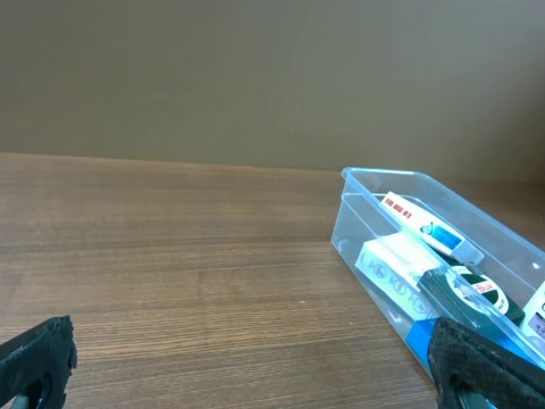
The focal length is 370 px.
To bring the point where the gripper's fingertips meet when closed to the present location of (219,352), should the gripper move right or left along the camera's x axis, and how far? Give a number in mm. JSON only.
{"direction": "left", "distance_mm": 38}

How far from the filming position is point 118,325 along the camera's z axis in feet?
0.99

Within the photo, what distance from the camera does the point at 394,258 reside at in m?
0.36

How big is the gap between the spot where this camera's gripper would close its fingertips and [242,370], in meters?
0.22

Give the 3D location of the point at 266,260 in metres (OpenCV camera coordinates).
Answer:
(-0.008, 0.065, 0.426)

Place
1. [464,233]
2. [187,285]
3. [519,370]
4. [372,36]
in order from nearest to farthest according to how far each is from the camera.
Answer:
[519,370]
[187,285]
[464,233]
[372,36]

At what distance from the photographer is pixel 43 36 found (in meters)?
0.46

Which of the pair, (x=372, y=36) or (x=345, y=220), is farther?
(x=372, y=36)

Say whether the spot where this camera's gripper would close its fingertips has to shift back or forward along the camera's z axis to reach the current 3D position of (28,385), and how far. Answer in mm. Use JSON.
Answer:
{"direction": "back", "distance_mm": 20}

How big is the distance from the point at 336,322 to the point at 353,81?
1.377 ft

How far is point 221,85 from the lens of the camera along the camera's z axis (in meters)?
0.56

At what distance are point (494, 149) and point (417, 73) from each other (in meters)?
0.29

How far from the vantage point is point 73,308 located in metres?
0.31

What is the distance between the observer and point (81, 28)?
47.1cm

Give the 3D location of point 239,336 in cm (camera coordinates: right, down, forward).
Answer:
(-3.0, 11.6, 32.1)

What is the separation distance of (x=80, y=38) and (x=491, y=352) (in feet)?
1.84

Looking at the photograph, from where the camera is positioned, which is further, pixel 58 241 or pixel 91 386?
pixel 58 241

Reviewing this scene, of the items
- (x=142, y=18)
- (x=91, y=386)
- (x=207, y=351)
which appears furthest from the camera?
(x=142, y=18)

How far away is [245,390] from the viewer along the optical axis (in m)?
0.28

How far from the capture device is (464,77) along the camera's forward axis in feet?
2.24

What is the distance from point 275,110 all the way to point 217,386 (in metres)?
0.45

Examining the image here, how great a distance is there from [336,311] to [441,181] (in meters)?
0.52

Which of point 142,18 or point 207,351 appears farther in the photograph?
point 142,18

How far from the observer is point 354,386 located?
0.30m

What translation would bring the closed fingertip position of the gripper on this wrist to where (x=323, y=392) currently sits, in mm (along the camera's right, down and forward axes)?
(46, 114, 196)

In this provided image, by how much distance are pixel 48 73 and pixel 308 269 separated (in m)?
0.43

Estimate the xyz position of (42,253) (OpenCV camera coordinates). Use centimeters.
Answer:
(-23.1, 5.0, 35.6)
